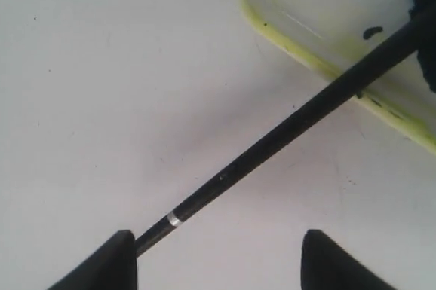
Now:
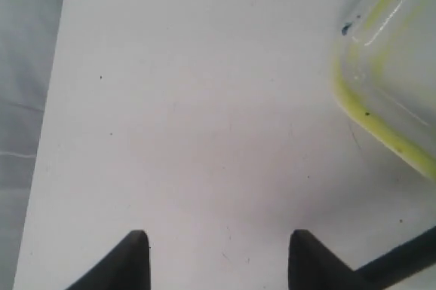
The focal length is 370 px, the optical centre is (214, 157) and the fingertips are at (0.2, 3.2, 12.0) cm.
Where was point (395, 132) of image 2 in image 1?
[285, 36]
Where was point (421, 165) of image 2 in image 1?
[302, 57]
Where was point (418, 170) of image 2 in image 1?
[300, 61]
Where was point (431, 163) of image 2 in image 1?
[309, 55]
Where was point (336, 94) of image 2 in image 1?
[243, 10]
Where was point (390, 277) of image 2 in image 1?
[280, 142]
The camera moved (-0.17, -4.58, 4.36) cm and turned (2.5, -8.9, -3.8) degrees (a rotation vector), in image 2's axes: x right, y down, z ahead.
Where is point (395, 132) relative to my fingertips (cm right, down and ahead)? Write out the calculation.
Match in image 1: (285, 36)
Lens distortion: small
With the camera's turn undone = (285, 36) rotated by (-2.5, 8.9, 3.8) degrees = (353, 56)
Shift in y = 56 - 132 = -76 px
Pixels from centre = 56 - 157 = -101 px
Depth = (focal length × move down - pixels from centre × move ahead) / shift = (370 × (-4.58) - (-101) × 4.36) / (-76) = (-1694.6 - (-440.36)) / (-76) = -1254.24 / (-76) = 16.5 cm
Right of the camera = (x - centre x) × depth / focal length = (395 - 214) × 16.5 / 370 = 8.1 cm
Down from the camera = (y - centre y) × depth / focal length = (132 - 157) × 16.5 / 370 = -1.1 cm
From the fingertips = (right, down, depth) - fingertips = (8.1, -1.1, 16.5) - (0.2, 3.2, 12.0) = (7.9, -4.3, 4.5) cm
Between the fingers? no
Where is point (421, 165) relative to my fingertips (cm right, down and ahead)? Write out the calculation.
Match in image 1: (302, 57)
Lens distortion: small
With the camera's turn undone = (302, 57) rotated by (-2.5, 8.9, 3.8) degrees = (371, 78)
Shift in y = 78 - 165 = -87 px
Pixels from centre = 78 - 157 = -79 px
Depth = (focal length × move down - pixels from centre × move ahead) / shift = (370 × (-4.58) - (-79) × 4.36) / (-87) = (-1694.6 - (-344.44)) / (-87) = -1350.16 / (-87) = 15.5 cm
Right of the camera ≈ 8.5 cm
Down from the camera ≈ 0.3 cm
From the fingertips = (right, down, depth) - fingertips = (8.5, 0.3, 15.5) - (0.2, 3.2, 12.0) = (8.3, -2.9, 3.5) cm
Between the fingers? no
